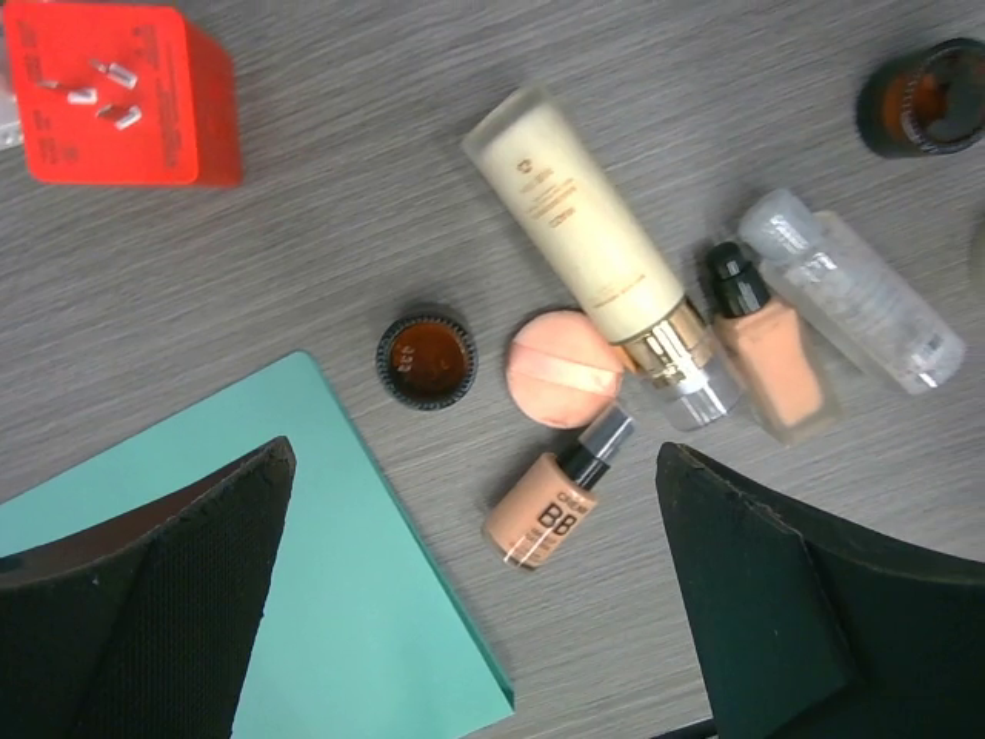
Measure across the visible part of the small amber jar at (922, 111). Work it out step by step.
Real size ≈ 4.2 cm
Opposite edges: (918, 52), (925, 154)
Apparent size = √((925 - 918)² + (154 - 52)²) = 102 px
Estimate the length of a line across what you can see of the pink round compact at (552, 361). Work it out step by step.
Real size ≈ 5.7 cm
Opposite edges: (520, 330), (601, 410)
Apparent size = √((601 - 520)² + (410 - 330)²) = 114 px
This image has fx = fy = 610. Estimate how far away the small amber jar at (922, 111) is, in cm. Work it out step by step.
Distance from the camera = focal length · real size / apparent size = 610 · 4.2 / 102 = 25.1 cm
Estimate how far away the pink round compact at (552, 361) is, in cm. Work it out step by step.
Distance from the camera = focal length · real size / apparent size = 610 · 5.7 / 114 = 30.5 cm
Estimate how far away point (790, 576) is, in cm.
8.6
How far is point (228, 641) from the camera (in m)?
0.11
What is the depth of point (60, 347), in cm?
29.3
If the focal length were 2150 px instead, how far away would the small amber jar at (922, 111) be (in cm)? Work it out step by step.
Distance from the camera = focal length · real size / apparent size = 2150 · 4.2 / 102 = 88.5 cm
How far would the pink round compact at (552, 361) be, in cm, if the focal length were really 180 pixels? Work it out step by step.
Distance from the camera = focal length · real size / apparent size = 180 · 5.7 / 114 = 9.0 cm
